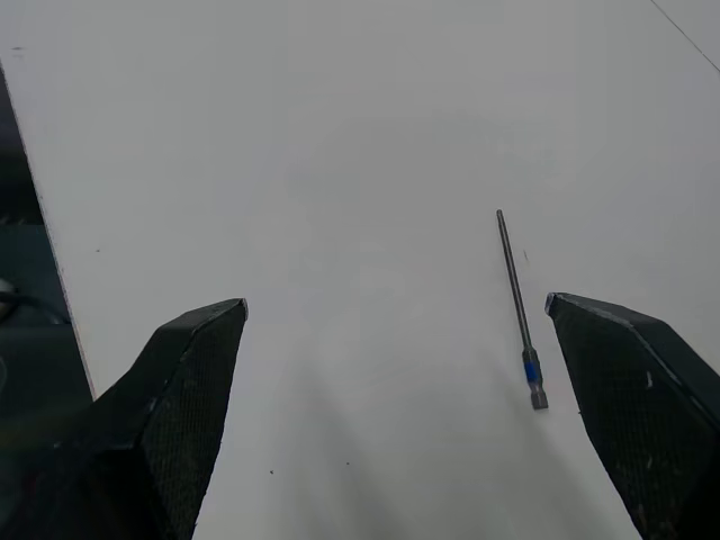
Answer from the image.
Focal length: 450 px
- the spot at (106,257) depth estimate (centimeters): 19
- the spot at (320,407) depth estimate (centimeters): 17
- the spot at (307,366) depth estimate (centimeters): 17
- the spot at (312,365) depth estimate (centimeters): 17
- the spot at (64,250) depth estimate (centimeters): 19
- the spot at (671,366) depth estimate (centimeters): 6
